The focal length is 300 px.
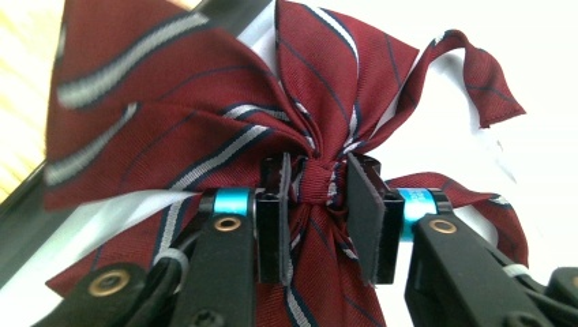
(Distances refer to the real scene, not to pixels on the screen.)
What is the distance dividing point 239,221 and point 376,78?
61 millimetres

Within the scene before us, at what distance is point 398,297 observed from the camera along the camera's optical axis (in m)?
0.093

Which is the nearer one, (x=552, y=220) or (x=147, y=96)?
(x=147, y=96)

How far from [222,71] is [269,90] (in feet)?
0.048

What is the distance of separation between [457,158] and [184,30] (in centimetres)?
10.7

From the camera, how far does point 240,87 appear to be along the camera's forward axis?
0.087 meters

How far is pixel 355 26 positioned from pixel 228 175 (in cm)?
6.0

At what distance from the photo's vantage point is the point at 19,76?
4.09 inches

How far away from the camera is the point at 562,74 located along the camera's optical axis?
0.400 ft

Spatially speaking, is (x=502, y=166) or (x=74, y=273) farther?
(x=502, y=166)

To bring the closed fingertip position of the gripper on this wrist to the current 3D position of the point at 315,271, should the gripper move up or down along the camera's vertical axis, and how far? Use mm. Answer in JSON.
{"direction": "down", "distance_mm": 22}

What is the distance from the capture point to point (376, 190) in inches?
3.06

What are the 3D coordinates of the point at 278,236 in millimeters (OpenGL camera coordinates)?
(-3, -19, -76)

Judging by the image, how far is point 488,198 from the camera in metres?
0.097

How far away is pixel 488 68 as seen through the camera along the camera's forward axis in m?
0.099

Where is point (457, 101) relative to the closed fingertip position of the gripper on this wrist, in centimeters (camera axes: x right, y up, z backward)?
(5.8, 3.2, -0.5)

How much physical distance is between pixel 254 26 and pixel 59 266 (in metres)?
0.115

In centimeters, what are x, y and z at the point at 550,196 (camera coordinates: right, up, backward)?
(10.3, -1.3, -11.6)

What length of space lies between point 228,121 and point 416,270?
62 mm

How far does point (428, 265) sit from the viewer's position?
0.209ft

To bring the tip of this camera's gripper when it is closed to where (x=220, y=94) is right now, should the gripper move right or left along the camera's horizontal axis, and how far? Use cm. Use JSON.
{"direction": "left", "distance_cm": 3.0}

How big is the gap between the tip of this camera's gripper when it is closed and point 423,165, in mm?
43

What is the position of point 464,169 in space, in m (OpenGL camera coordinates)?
(0.069, -0.002, -0.116)

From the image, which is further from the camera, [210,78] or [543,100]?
[543,100]

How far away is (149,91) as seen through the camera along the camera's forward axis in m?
0.086
